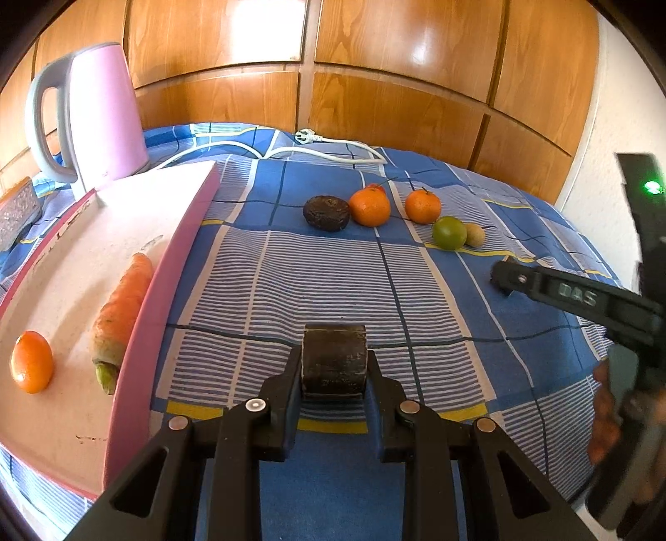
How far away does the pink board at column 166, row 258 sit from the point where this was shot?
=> Roughly 12.3 centimeters.
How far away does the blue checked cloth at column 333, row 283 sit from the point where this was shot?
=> Roughly 16.9 centimeters.
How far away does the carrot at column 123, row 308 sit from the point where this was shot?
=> Roughly 9.6 centimeters.
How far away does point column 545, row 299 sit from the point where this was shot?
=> Roughly 9.9 centimeters.
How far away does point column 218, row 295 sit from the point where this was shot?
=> Roughly 14.8 centimeters.
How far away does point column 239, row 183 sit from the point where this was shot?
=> Roughly 26.0 centimeters.
